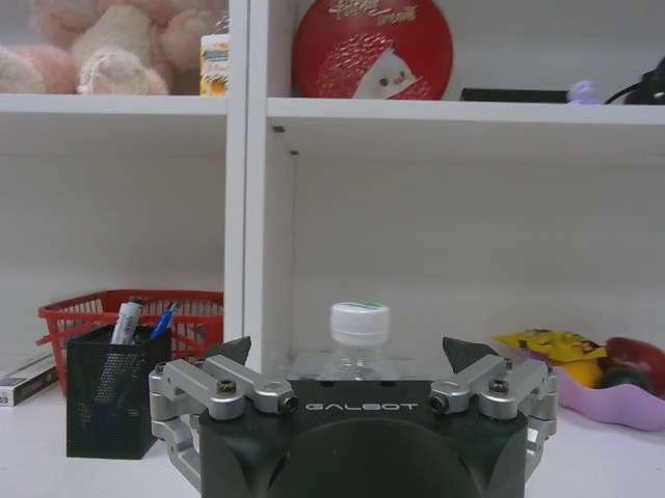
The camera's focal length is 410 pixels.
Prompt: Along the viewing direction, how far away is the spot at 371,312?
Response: The z-distance from the camera to the spot at 371,312 is 21.1 cm.

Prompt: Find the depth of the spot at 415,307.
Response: The camera sees the spot at 415,307 at a depth of 62.6 cm.

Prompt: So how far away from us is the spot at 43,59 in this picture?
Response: The spot at 43,59 lies at roughly 44.2 cm from the camera.

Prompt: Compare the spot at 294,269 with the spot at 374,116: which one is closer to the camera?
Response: Comparing the spot at 294,269 and the spot at 374,116, the smaller distance from the camera belongs to the spot at 374,116.

